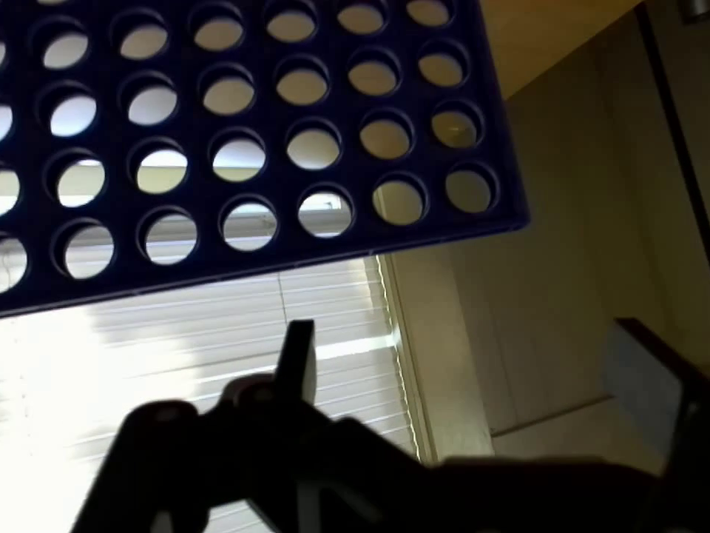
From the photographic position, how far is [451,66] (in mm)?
274

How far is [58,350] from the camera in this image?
0.65m

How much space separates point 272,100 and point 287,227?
0.06 metres

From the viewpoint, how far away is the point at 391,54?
0.26 metres

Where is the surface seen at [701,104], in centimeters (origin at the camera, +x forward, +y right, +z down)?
(102.5, 65.8, -30.9)

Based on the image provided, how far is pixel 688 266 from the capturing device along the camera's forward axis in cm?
111.7

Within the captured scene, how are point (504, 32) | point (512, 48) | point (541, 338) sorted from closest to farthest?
point (504, 32) < point (512, 48) < point (541, 338)

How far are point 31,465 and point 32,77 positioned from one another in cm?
52.0

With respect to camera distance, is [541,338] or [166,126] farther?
[541,338]

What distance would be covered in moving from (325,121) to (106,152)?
99 millimetres

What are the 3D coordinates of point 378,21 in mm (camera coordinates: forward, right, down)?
(273, 12, -123)

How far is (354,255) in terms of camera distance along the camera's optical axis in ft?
0.82

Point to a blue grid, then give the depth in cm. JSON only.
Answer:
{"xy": [196, 131], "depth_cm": 24.7}

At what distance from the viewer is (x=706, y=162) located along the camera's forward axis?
41.07 inches

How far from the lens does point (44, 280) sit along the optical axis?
0.23 meters

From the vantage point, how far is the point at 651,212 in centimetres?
117.5

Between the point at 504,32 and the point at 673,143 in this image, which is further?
the point at 673,143

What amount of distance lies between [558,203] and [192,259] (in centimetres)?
99.9
